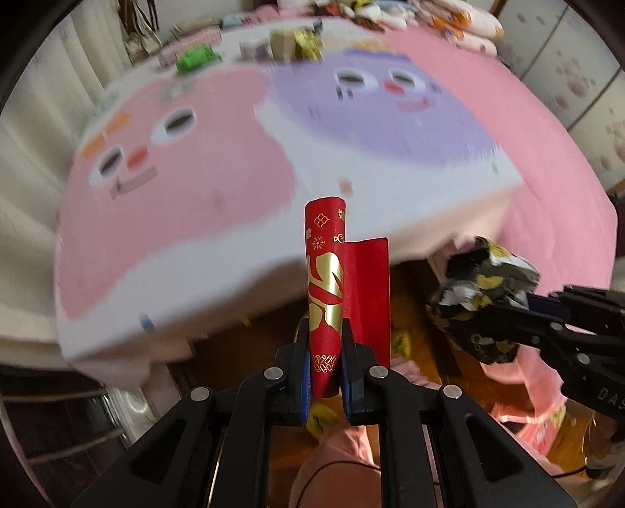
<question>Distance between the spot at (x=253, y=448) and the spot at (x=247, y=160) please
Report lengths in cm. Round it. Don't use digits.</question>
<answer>Twenty-one centimetres</answer>
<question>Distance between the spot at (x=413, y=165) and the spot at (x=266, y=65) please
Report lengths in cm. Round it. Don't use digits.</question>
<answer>Twenty-six centimetres</answer>
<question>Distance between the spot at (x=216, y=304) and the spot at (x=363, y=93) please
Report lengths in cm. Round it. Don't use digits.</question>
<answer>Twenty-nine centimetres</answer>
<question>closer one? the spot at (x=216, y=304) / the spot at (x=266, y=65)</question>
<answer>The spot at (x=216, y=304)</answer>
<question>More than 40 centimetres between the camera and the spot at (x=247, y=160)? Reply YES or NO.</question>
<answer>NO</answer>
